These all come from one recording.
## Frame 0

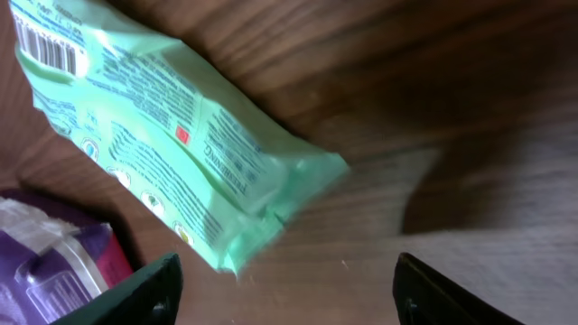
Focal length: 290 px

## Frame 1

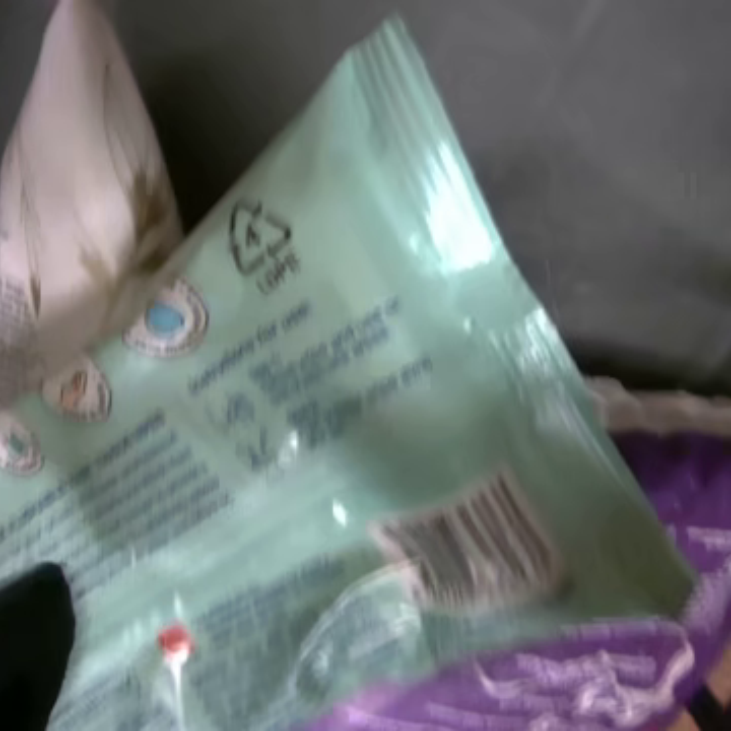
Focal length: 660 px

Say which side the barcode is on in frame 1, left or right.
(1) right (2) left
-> (1)
